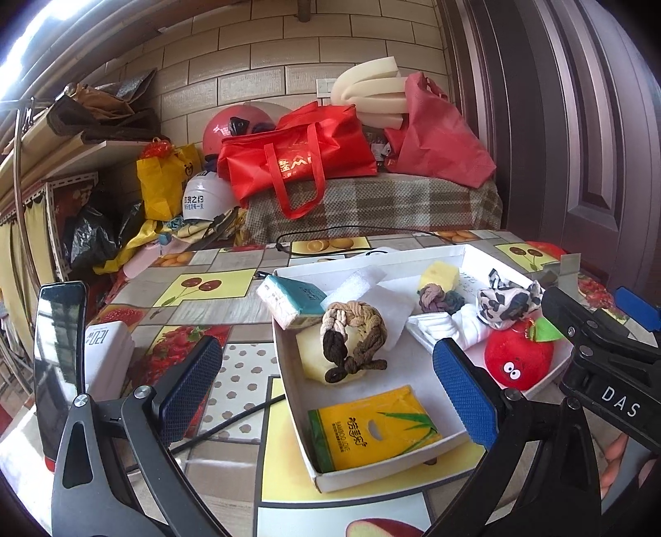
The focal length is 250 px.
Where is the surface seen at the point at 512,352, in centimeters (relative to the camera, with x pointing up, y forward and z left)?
(-6.4, 15.3, -14.5)

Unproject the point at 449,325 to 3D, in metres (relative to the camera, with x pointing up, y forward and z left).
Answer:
(-0.046, 0.192, -0.102)

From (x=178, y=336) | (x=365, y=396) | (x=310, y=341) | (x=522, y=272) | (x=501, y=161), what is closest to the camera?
(x=365, y=396)

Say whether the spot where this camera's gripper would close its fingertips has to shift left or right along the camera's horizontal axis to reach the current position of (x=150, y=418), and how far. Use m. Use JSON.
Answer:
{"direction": "left", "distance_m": 0.053}

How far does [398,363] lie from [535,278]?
0.288m

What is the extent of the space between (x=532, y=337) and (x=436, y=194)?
51.9cm

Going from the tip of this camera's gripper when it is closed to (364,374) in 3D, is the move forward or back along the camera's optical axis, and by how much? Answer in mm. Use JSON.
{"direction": "forward", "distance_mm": 69}

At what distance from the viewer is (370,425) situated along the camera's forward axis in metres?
0.128

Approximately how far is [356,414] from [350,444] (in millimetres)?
23

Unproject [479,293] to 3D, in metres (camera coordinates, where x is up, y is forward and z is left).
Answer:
(-0.019, 0.189, -0.129)

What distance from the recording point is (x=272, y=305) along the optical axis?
0.211m

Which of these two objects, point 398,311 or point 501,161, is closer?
point 398,311

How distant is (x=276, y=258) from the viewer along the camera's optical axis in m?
0.471

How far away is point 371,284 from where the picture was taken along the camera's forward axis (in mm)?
215

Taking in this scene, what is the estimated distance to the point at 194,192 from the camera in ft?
2.218

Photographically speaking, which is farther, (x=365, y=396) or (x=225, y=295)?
(x=225, y=295)

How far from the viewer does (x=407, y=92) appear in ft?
1.753

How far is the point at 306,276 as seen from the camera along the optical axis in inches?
12.22

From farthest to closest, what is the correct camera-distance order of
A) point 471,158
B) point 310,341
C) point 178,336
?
point 471,158, point 178,336, point 310,341

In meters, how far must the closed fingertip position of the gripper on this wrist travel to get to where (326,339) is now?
0.048

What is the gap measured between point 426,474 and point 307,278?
247 mm

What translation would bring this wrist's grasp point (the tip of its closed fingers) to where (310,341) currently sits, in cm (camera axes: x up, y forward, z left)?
(-2.4, 7.6, 1.4)

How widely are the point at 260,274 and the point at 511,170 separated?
73.6cm

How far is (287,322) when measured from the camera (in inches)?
7.92

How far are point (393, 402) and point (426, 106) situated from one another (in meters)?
0.669

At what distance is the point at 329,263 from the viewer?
313 millimetres

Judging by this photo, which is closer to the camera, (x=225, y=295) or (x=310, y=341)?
(x=310, y=341)
